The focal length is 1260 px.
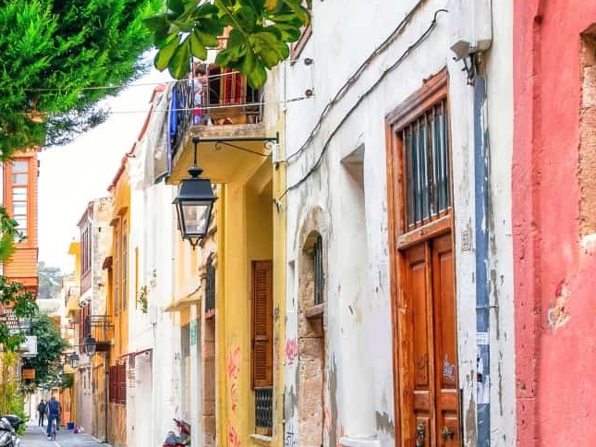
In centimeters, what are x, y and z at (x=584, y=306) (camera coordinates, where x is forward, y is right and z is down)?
(582, 124, 37)

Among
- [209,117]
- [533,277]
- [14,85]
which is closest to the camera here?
[533,277]

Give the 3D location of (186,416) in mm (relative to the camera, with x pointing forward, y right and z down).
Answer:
(22957, -2043, 3538)

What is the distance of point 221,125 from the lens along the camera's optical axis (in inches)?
569

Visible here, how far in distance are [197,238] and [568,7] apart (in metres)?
8.99

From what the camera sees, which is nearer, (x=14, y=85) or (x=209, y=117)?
(x=14, y=85)

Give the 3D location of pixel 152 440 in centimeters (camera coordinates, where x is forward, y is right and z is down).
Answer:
(2846, -332, 495)

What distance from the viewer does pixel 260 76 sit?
3.86 meters

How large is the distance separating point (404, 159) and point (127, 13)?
13.8 ft

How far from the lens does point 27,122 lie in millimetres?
11966

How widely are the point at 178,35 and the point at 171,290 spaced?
21572 mm

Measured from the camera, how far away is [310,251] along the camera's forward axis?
12383 millimetres

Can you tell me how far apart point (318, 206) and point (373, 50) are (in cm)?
224

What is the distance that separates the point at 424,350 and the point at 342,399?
2.13m

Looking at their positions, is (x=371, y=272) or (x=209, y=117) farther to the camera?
(x=209, y=117)

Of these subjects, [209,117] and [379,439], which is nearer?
[379,439]

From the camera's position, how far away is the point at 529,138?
645 cm

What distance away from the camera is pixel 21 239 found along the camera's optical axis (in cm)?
1314

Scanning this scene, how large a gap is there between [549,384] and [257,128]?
826 cm

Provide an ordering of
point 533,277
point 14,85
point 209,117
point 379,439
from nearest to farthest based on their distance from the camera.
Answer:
point 533,277
point 379,439
point 14,85
point 209,117

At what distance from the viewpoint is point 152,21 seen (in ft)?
12.3

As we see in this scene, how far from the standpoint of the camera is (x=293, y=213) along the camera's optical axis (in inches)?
504

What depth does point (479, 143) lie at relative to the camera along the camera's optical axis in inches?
280
